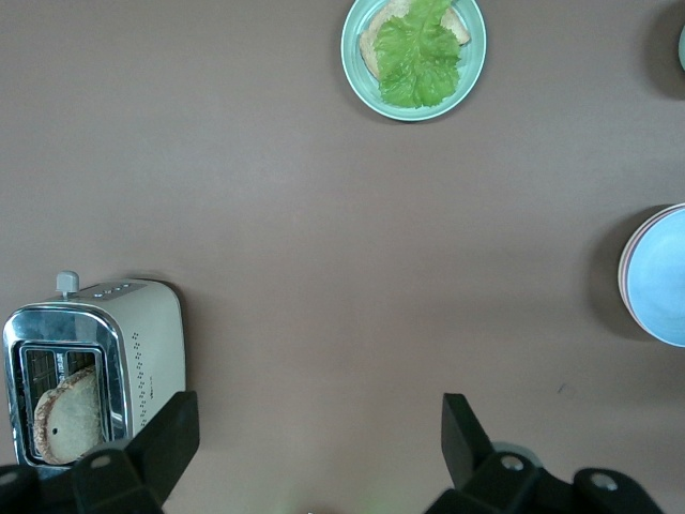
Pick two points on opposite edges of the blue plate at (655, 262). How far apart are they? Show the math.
True size ≈ 16.6 cm
Edges: (653, 217), (653, 335)
Size in pixels = 335 - 217 = 118 px
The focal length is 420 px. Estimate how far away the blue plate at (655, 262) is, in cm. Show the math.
Depth = focal length * true size / size in pixels = 420 * 16.6 / 118 = 59.1 cm
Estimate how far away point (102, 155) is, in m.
0.635
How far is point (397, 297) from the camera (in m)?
0.643
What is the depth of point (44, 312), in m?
0.492
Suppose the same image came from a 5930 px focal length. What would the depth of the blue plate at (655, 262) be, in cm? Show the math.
Depth = focal length * true size / size in pixels = 5930 * 16.6 / 118 = 834.2 cm
